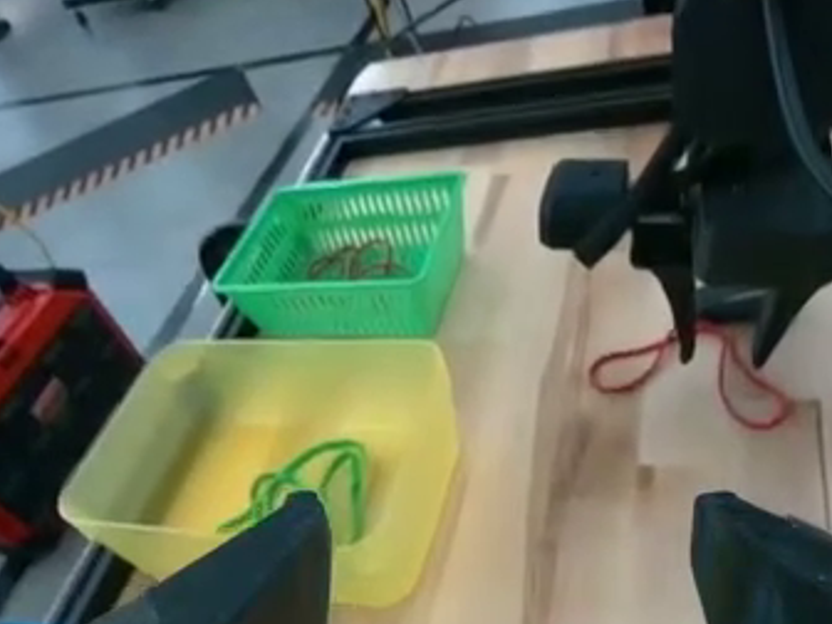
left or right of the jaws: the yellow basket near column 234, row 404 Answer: Left, no doubt.
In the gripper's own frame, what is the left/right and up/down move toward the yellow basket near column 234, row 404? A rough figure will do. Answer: Move 14 cm left and 13 cm down.
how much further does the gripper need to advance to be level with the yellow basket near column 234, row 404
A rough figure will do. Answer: Around 37 cm forward.
